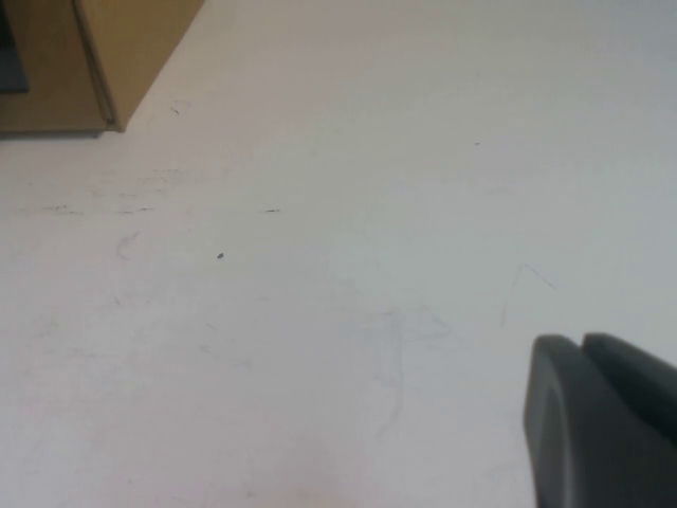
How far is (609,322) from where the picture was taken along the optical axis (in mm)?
312

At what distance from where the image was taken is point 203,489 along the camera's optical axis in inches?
10.15

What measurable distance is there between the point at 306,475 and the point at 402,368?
0.069 meters

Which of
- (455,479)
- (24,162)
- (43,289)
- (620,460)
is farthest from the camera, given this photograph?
(24,162)

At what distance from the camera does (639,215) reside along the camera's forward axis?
37.4 centimetres

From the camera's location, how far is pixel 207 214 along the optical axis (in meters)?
0.402

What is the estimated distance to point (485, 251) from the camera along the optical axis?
358mm

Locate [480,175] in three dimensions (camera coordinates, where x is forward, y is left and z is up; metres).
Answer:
(0.416, -0.098, 0.056)

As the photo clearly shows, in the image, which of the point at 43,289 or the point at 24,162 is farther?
the point at 24,162

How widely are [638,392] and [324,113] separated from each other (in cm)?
42.8

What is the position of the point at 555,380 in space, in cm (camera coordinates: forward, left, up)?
(9.7, -3.4, -1.8)

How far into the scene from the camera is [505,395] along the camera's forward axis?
0.928 ft

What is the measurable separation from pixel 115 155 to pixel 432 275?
0.256 meters

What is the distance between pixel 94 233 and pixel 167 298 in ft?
0.275

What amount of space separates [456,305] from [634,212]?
0.133 m

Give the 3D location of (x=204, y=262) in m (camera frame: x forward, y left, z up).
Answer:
(0.366, 0.072, -0.001)

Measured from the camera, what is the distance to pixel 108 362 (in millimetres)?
313

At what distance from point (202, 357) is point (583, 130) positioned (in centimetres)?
30.8

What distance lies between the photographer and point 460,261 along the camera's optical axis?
0.352m

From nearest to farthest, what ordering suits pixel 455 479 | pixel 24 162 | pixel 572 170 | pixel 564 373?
pixel 564 373 < pixel 455 479 < pixel 572 170 < pixel 24 162

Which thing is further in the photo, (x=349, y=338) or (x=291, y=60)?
(x=291, y=60)

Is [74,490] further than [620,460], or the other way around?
[74,490]

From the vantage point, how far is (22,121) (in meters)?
0.483
